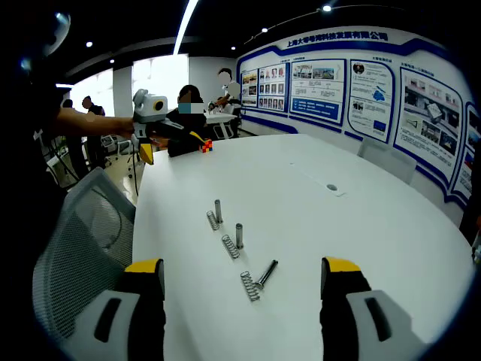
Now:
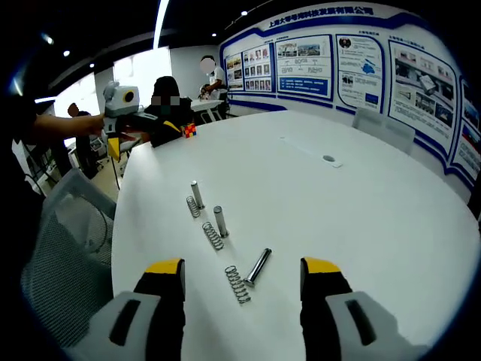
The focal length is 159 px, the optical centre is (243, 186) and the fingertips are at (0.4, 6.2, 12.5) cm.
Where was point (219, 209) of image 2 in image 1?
[240, 226]
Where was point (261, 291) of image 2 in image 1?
[268, 293]
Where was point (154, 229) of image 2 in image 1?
[176, 237]
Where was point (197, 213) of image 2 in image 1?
[216, 226]
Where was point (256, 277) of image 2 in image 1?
[265, 281]
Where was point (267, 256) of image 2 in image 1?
[274, 266]
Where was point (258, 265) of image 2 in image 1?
[267, 272]
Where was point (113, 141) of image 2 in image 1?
[145, 146]
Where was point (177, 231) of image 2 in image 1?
[198, 240]
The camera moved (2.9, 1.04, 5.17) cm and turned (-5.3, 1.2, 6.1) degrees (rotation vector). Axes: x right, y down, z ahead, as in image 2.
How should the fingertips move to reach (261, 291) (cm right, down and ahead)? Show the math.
In image 1: (268, 293)
Lens distortion: too large to triangulate
Estimated depth ≈ 16.4 cm
Right of the camera ≈ 2.2 cm
Down from the camera ≈ 13.0 cm
Offset = (right, down, depth) − fingertips = (2.2, 13.0, 16.4) − (0.4, 6.2, 12.5) = (1.8, 6.8, 3.9) cm
Between the fingers? no
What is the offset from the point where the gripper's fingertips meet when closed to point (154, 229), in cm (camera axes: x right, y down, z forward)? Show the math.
In image 1: (176, 237)
Lens distortion: too large to triangulate
Estimated depth ≈ 25.2 cm
Right of the camera ≈ -16.3 cm
Down from the camera ≈ 8.0 cm
Offset = (right, down, depth) − fingertips = (-16.3, 8.0, 25.2) − (0.4, 6.2, 12.5) = (-16.7, 1.8, 12.7) cm
Between the fingers? no
